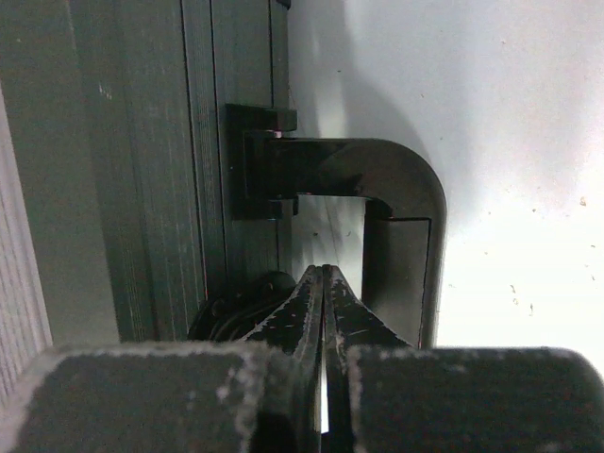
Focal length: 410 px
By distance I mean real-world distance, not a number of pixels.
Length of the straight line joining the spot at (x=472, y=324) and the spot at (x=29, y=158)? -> 14.2 cm
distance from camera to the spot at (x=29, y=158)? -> 8.9 cm
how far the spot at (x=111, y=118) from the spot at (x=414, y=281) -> 10.1 cm
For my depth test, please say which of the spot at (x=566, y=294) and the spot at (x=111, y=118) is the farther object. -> the spot at (x=566, y=294)
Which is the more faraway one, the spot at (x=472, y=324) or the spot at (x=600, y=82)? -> the spot at (x=472, y=324)
